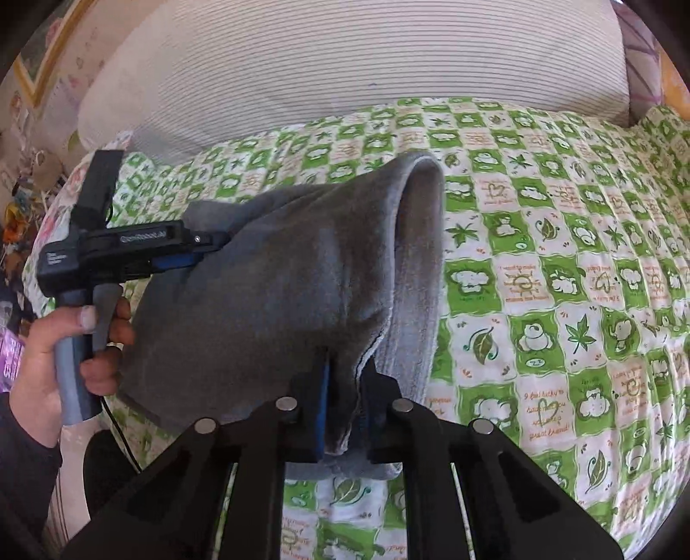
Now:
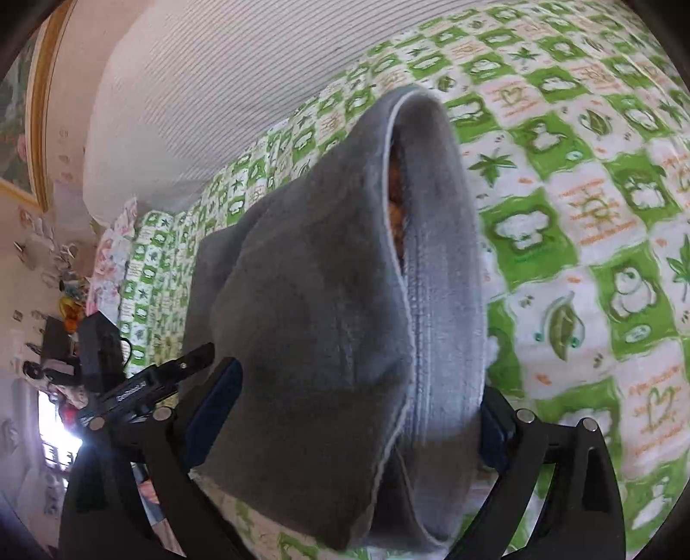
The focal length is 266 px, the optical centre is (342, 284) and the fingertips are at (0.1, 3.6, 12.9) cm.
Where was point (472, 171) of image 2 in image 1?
[447, 232]
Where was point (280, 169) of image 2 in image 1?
[285, 168]
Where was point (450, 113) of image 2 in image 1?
[447, 185]
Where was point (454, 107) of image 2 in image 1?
[451, 182]
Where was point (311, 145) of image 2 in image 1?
[324, 161]
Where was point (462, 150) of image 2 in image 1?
[445, 215]
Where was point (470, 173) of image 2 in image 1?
[445, 233]
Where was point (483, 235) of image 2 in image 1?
[442, 274]
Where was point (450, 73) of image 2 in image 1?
[458, 154]
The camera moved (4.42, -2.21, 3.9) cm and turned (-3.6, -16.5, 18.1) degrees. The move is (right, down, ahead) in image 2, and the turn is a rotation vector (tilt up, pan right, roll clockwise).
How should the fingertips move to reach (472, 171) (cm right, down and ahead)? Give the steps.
Same point in image 1: (447, 232)
Lens distortion: too large to triangulate
Depth by eye ≈ 12.3 cm
Right of the camera ≈ 7.1 cm
Down from the camera ≈ -6.2 cm
Offset = (right, down, depth) − fingertips = (7.1, -6.2, 12.3) − (0.1, 3.6, 12.9) = (7.0, -9.8, -0.6) cm
Between the fingers? no
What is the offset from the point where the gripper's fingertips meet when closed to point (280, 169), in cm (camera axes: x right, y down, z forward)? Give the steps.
Same point in image 1: (285, 168)
Lens distortion: small
Without the rotation = (285, 168) rotated by (3.6, 16.5, -18.1) degrees = (325, 164)
Disparity in x = 325 − 280 = 45 px
Pixels from centre = 325 − 342 = -17 px
Depth = (focal length × move right − pixels from centre × move ahead) / disparity = (266 × 4.42 − (-17) × 3.9) / 45 = (1175.72 − (-66.3)) / 45 = 1242.02 / 45 = 27.6 cm
Right of the camera ≈ -7.0 cm
Down from the camera ≈ -13.0 cm
Offset = (right, down, depth) − fingertips = (-7.0, -13.0, 27.6) − (0.1, 3.6, 12.9) = (-7.1, -16.6, 14.7) cm
Between the fingers? no
